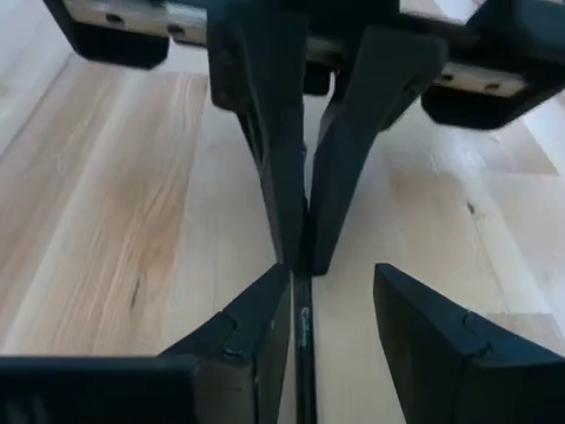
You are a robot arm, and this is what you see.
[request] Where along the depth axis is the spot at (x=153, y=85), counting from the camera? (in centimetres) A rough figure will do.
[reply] 21 centimetres
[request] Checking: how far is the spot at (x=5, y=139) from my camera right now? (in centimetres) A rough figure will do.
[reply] 17 centimetres
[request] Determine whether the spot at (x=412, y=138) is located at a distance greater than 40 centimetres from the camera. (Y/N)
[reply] N
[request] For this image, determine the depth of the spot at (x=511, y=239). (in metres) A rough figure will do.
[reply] 0.15 metres
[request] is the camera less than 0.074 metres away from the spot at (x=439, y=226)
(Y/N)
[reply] N
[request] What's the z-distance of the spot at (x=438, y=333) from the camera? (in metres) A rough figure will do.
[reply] 0.07 metres
